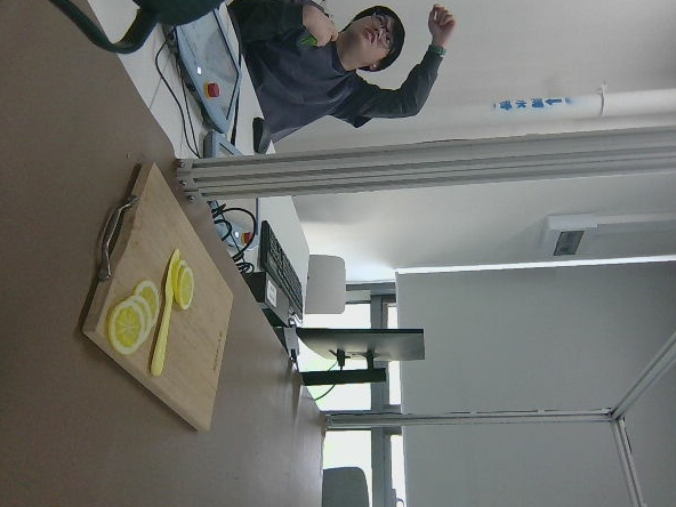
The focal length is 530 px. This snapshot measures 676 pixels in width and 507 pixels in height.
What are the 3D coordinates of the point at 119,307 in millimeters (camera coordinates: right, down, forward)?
(-233, 58, 568)

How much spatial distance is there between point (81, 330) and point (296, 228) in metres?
1.45

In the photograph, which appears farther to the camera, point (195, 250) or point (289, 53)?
point (289, 53)

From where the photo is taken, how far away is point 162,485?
2.256 feet

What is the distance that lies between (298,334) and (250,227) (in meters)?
0.29

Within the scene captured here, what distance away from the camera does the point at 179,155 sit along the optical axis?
1033mm

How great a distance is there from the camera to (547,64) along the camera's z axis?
8.906 ft

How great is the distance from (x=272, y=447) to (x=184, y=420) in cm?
46.3

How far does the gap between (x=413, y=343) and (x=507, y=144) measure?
0.81m

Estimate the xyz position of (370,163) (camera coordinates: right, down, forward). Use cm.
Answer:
(4.4, -12.1, 71.9)

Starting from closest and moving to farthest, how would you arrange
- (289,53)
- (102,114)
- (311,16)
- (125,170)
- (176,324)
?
(102,114)
(125,170)
(176,324)
(311,16)
(289,53)

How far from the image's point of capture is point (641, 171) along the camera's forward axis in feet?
2.31

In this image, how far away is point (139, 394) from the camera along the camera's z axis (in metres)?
0.64

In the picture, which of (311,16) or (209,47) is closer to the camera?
(209,47)

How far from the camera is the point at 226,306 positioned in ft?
2.97

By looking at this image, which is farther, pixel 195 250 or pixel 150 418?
pixel 195 250

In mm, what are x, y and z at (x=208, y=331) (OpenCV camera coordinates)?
(-200, 121, 822)

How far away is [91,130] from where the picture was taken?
57.8cm

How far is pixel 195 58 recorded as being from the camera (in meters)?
1.05

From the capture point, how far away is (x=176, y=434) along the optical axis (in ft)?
2.40

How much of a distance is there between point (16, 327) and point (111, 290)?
121 millimetres

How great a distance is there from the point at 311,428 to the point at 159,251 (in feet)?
3.37

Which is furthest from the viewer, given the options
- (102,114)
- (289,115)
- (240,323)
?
(289,115)
